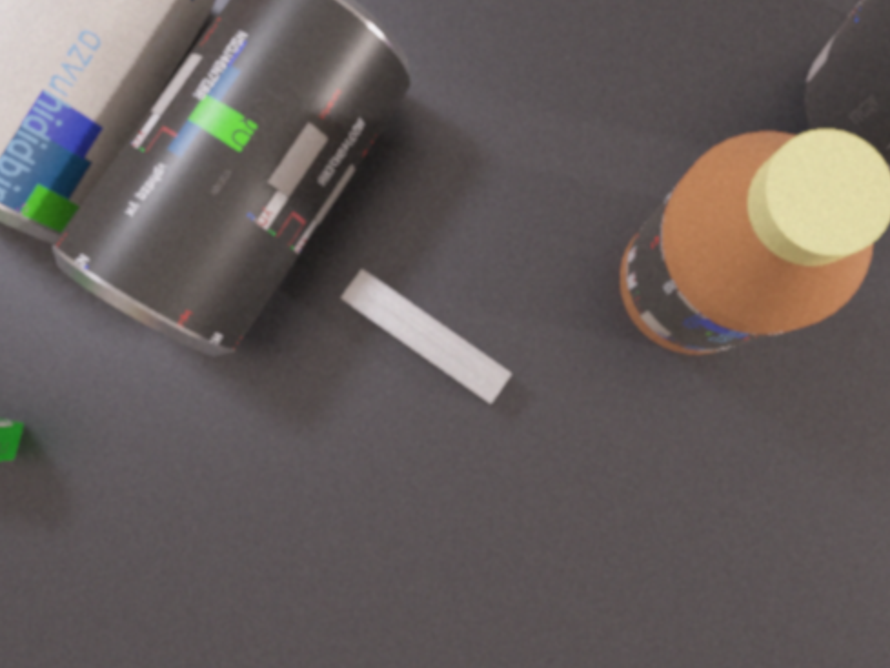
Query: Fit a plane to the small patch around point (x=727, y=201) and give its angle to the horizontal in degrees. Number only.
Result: 59
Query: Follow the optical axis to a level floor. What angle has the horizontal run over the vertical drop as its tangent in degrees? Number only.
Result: 6
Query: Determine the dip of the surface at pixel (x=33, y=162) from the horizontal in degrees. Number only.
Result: 56
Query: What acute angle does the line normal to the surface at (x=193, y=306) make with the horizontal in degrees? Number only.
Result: 45
